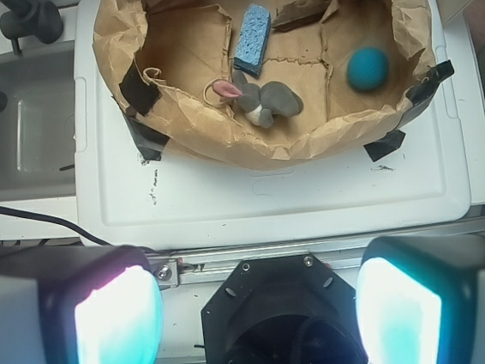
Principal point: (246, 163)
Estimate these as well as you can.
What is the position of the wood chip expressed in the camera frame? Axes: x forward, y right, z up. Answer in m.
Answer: (0.295, 0.058, 0.160)
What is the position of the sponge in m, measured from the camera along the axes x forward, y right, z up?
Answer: (0.285, 0.007, 0.127)
